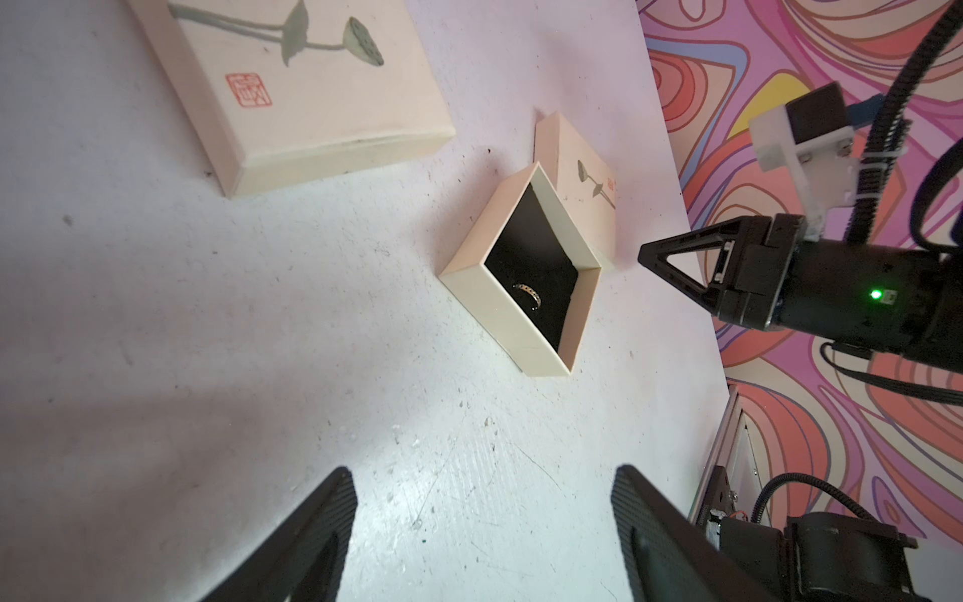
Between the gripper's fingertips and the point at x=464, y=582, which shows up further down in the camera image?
The point at x=464, y=582.
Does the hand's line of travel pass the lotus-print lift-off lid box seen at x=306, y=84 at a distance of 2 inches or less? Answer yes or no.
No.
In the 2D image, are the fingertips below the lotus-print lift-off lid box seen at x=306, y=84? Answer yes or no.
Yes.
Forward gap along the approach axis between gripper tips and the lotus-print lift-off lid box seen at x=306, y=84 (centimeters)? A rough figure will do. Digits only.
6
